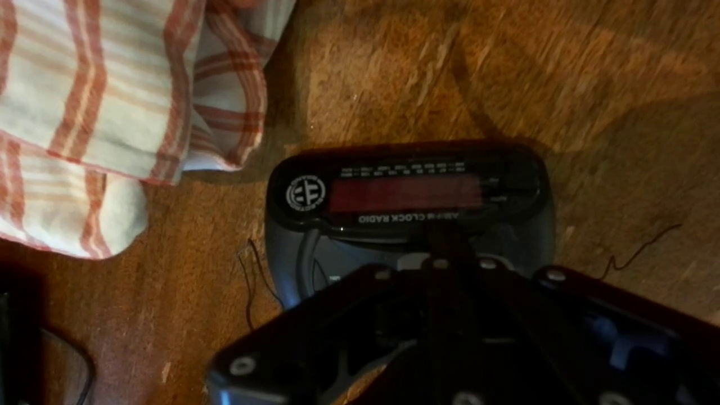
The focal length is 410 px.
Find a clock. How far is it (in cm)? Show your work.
Location: (405, 194)
Endpoints: (265, 234), (551, 195)
Size in pixels = √((551 − 265)² + (234 − 195)²) = 289 px
Actual size ≈ 12.9 cm
Depth = focal length × actual size ÷ size in pixels = 410 × 12.9 ÷ 289 = 18.3 cm
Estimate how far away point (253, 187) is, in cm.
22.5
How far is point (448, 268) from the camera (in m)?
0.126
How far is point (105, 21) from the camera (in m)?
0.118
